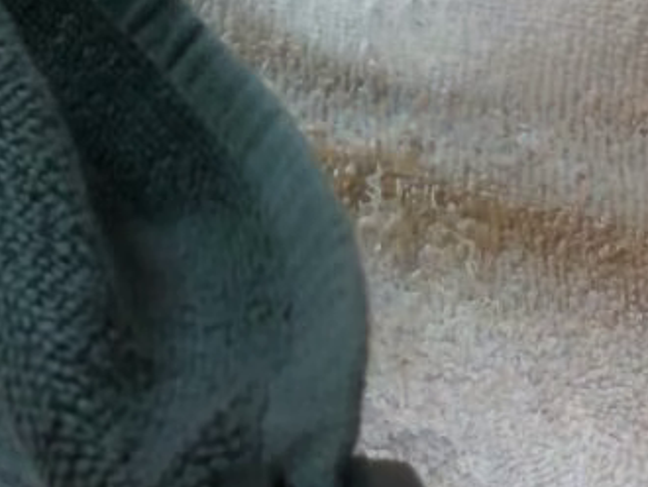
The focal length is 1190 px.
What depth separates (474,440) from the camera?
26.3 cm

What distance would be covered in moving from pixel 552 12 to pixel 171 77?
96 millimetres

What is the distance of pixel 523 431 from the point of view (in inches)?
10.28

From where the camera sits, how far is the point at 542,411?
0.853 ft

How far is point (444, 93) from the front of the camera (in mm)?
247

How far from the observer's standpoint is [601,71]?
0.24m

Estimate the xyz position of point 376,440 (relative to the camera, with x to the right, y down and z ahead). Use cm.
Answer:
(1.1, 4.3, 26.5)

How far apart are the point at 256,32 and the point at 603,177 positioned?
7.7 cm

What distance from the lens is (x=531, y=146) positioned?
0.815 ft

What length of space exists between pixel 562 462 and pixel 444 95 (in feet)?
0.27

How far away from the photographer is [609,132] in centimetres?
24.7

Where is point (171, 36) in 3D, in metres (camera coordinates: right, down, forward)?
(-0.023, -0.031, 0.179)

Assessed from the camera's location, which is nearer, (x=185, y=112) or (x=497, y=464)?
(x=185, y=112)

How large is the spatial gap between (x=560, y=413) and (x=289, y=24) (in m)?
0.10

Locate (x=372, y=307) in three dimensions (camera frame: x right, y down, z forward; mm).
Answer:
(10, 14, 258)

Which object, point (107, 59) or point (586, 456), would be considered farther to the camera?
point (586, 456)

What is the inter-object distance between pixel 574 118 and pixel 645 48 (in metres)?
0.02

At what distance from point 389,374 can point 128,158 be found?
102 millimetres

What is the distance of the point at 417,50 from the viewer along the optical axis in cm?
24.6

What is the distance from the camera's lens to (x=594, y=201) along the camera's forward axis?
250 millimetres

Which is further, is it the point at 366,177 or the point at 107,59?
the point at 366,177
